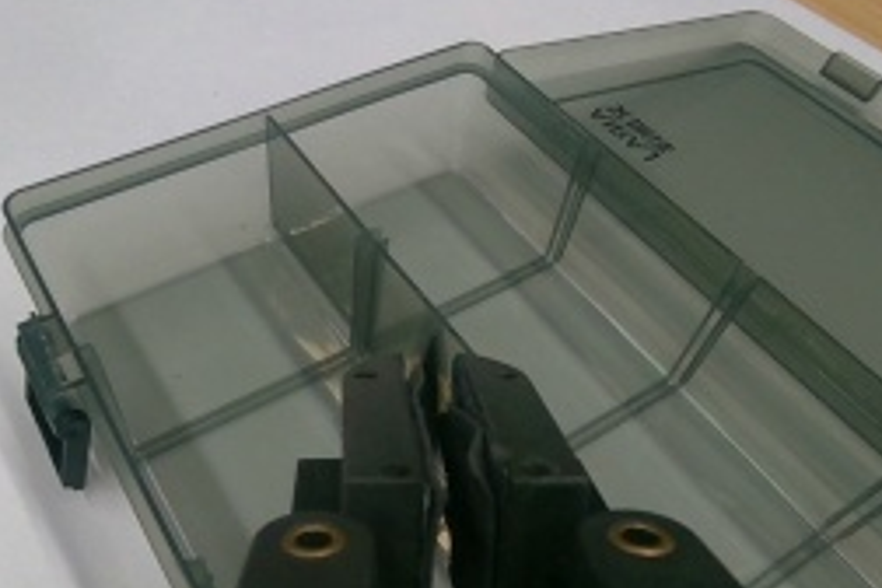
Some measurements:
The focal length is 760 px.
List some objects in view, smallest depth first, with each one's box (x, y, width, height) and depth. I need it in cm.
metal ring: [609, 518, 67, 42]; 8.7 cm
metal ring: [284, 522, 62, 38]; 8.8 cm

